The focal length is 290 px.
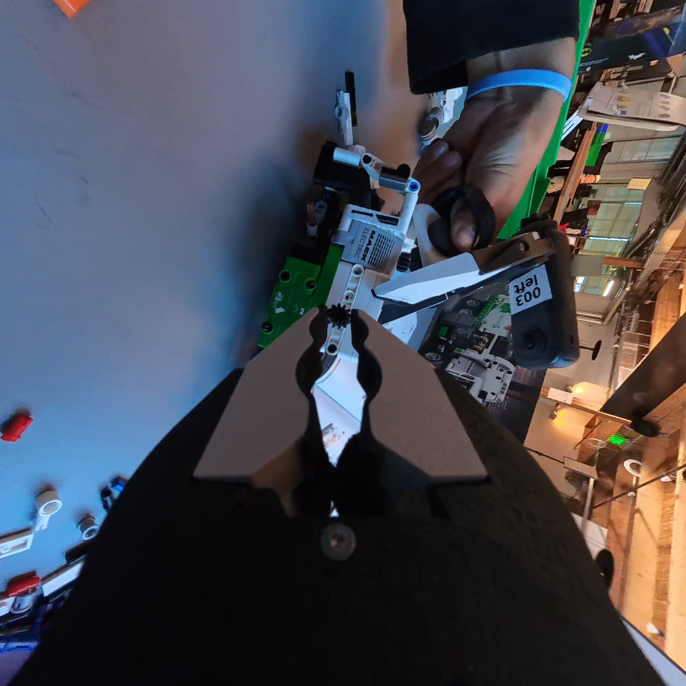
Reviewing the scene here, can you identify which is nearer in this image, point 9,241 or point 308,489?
point 9,241

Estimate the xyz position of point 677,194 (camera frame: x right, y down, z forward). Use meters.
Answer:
(5.694, -2.526, 4.898)

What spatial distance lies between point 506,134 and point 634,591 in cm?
710.7

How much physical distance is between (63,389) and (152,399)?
39mm

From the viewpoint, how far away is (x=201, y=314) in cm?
17.3

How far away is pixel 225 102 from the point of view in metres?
0.152

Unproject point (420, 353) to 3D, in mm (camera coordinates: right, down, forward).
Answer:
(138, 18, 512)

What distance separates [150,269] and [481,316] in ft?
1.602

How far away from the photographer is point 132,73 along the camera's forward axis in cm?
12.0

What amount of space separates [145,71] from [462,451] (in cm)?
19.0

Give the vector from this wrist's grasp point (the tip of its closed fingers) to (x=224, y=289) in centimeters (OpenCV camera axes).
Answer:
(-7.3, -1.9, 2.9)

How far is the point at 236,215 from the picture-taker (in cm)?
17.4

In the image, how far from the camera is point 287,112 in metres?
0.183

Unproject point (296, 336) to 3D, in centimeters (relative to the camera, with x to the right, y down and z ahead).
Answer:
(-1.8, -0.3, 11.2)

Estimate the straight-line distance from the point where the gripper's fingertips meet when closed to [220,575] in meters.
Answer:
0.120

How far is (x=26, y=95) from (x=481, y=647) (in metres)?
0.191

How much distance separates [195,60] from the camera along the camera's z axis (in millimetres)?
137

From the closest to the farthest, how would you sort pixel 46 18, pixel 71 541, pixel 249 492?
pixel 249 492, pixel 46 18, pixel 71 541

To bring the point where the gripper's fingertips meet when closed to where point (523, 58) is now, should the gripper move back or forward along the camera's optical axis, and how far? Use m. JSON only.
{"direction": "forward", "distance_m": 0.035}

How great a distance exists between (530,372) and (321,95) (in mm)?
434

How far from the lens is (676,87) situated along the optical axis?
4169mm

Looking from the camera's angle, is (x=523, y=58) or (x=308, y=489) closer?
(x=308, y=489)

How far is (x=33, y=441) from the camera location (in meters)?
0.126

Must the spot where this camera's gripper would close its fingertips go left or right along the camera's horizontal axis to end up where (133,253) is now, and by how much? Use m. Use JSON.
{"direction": "left", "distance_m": 0.099}

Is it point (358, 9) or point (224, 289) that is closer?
point (224, 289)

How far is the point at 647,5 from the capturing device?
5.655ft

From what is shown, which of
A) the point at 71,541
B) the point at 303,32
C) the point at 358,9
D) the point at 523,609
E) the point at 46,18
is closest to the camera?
the point at 523,609
